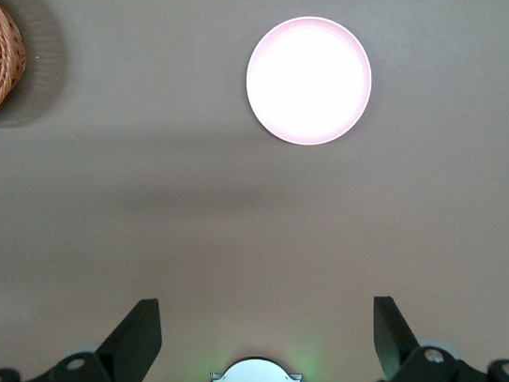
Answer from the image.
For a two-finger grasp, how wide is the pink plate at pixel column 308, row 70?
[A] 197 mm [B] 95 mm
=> A
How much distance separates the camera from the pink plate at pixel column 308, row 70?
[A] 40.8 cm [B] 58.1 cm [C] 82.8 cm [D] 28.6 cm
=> B
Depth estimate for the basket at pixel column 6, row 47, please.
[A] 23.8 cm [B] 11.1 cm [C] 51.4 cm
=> C
